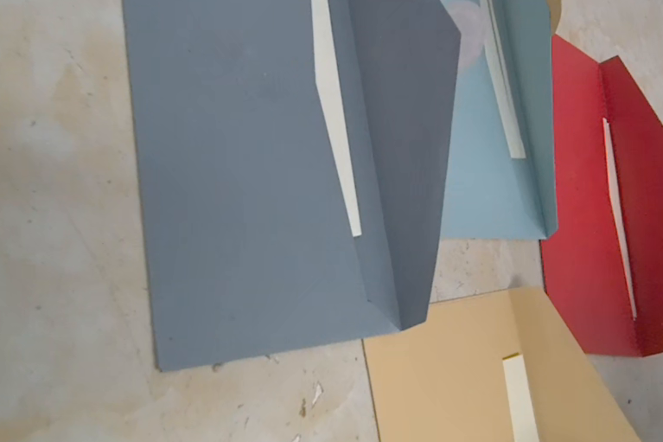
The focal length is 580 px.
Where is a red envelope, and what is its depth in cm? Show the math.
Location: (609, 277)
Edges: (607, 354), (623, 64)
Span in the image = sqrt((623 - 607)^2 + (354 - 64)^2) = 290 px
Actual span: about 21.2 cm
Distance = focal length * actual span / span in the image = 580 * 21.2 / 290 = 42.4 cm
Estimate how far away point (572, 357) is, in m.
0.317
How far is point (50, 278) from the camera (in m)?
0.180
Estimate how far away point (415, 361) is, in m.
0.272
